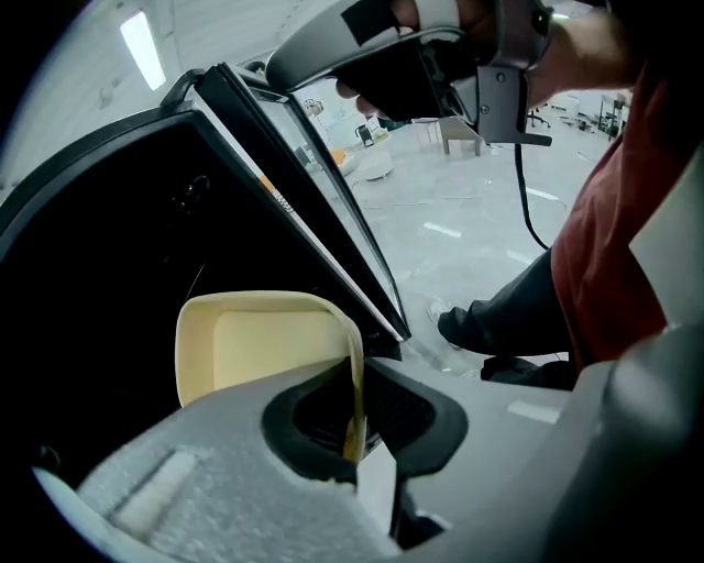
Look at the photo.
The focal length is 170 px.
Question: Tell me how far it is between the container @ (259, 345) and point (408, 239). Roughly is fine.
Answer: 1.24m

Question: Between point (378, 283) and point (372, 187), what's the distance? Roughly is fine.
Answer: 1.82m

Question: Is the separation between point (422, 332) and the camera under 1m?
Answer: yep

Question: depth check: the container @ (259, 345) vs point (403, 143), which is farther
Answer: point (403, 143)

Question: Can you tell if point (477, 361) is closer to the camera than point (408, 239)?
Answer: yep

